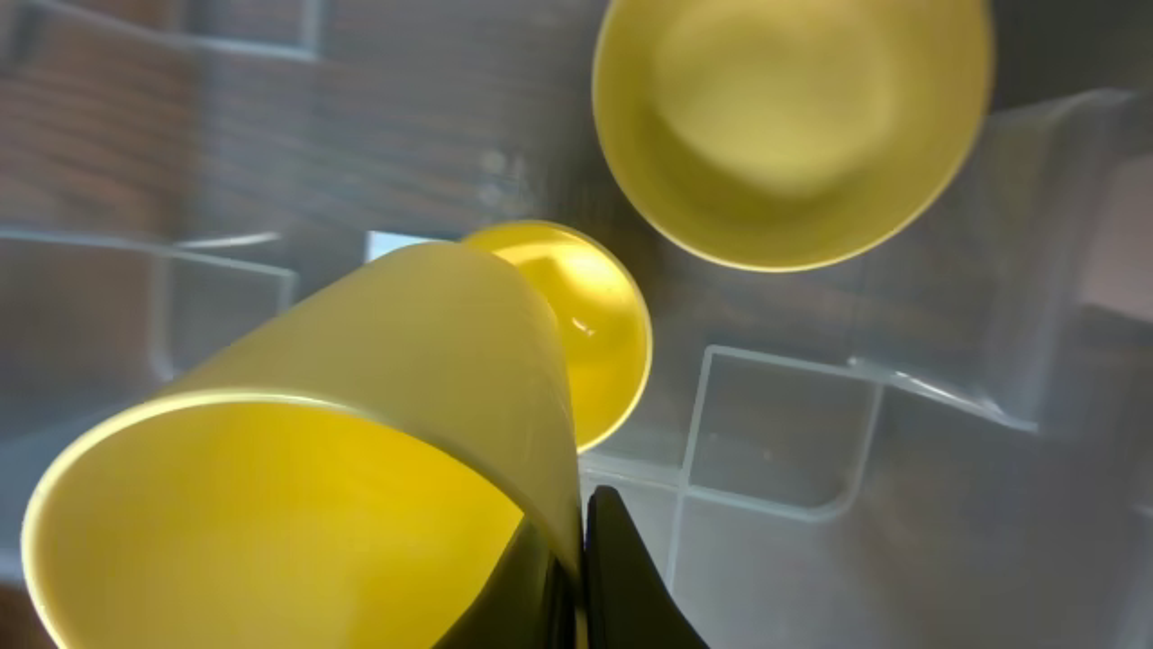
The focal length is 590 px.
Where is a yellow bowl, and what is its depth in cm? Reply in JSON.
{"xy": [789, 109], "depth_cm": 22.9}
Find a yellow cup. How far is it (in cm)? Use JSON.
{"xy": [285, 511], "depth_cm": 11.0}
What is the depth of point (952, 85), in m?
0.185
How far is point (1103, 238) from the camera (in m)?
0.234
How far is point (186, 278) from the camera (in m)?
0.301
